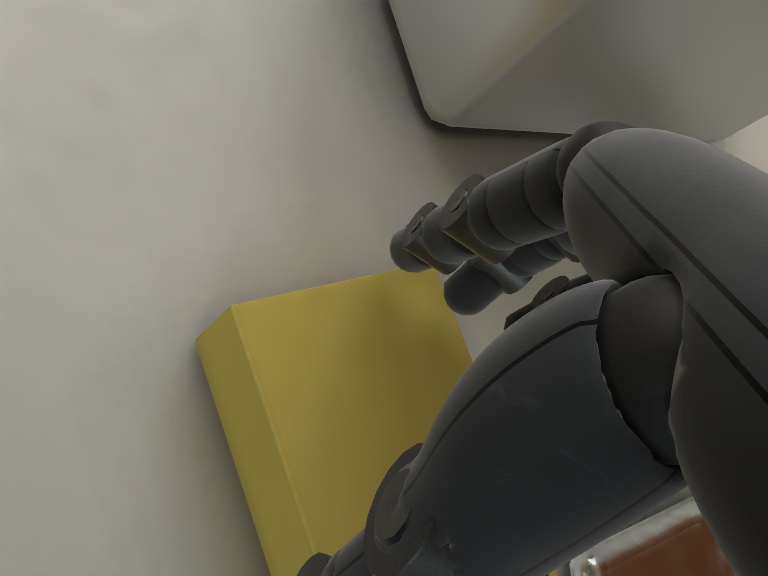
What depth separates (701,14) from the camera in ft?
0.921

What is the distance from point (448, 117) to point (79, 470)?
0.685 feet

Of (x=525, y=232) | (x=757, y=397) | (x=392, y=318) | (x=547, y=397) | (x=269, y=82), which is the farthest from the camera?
(x=269, y=82)

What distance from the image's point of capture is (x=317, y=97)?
29.1cm

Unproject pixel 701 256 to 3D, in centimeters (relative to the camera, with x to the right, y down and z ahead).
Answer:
(3.8, -0.4, 8.1)

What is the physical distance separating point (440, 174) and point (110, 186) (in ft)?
0.482

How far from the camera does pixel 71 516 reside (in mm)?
188

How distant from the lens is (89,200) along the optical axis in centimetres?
22.3

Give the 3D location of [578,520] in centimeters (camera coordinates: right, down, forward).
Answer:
(2.5, 3.0, 8.9)

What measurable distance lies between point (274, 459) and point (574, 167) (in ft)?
0.390

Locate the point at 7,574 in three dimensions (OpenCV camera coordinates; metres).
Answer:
(-0.097, 0.074, 0.176)

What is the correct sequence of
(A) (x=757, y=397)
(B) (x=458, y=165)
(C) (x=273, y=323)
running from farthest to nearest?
(B) (x=458, y=165), (C) (x=273, y=323), (A) (x=757, y=397)

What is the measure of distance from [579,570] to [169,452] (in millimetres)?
162

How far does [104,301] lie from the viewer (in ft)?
0.701

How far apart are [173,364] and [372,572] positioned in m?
0.130

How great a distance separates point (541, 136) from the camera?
1.202ft

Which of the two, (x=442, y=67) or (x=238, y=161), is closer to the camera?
(x=238, y=161)

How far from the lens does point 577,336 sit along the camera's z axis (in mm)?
86

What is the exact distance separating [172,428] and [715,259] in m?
0.174

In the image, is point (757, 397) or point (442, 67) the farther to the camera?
point (442, 67)

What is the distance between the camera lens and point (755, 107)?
406mm

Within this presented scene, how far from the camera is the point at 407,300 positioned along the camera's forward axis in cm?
23.2
